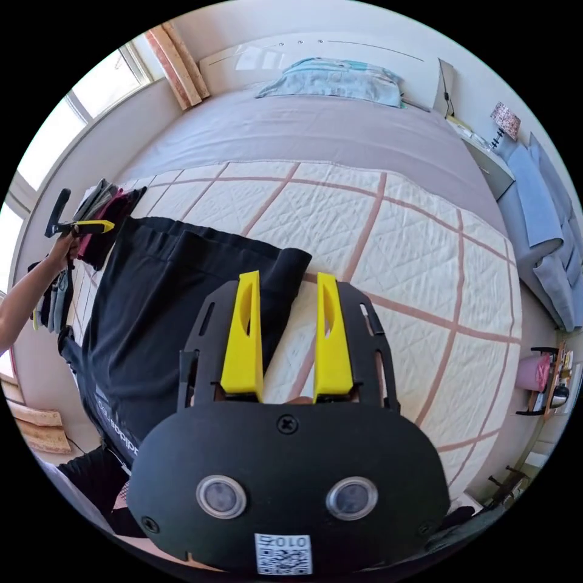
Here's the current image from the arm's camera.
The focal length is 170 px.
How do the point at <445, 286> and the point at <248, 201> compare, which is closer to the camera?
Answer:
The point at <445, 286>
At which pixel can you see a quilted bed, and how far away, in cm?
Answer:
<395, 243>, 22 centimetres
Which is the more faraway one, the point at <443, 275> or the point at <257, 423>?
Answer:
The point at <443, 275>
